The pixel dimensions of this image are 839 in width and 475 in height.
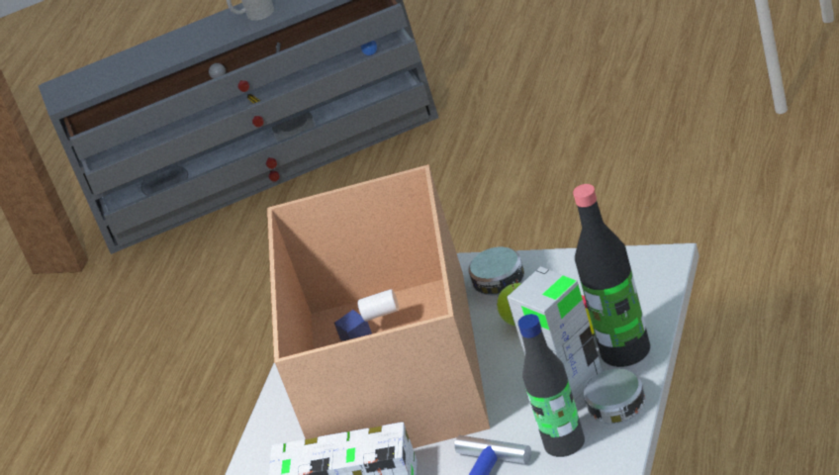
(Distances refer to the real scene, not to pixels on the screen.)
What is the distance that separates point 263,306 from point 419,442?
5.862 feet

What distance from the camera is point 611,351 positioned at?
2.965 meters

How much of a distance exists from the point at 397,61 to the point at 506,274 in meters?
1.744

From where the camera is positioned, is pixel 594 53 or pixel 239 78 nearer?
pixel 239 78

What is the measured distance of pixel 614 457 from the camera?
2.834 m

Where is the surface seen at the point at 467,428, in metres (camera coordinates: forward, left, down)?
(2.943, -0.070, 0.278)

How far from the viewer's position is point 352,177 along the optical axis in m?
5.016

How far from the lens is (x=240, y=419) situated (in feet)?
14.422

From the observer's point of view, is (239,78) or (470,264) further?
(239,78)

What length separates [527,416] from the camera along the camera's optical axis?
9.672ft

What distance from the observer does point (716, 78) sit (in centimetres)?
494.7

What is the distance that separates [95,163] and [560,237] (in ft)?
3.749

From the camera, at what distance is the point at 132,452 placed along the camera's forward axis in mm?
4401

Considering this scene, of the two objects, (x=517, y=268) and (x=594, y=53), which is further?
(x=594, y=53)

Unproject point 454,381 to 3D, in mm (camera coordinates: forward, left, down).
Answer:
(2888, -50, 205)

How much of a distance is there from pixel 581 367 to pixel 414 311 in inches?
15.29

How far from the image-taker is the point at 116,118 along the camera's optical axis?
4846 millimetres

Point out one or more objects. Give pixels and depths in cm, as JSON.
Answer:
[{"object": "can", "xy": [496, 270], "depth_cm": 317.9}, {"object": "hammer", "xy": [491, 452], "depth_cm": 287.2}]
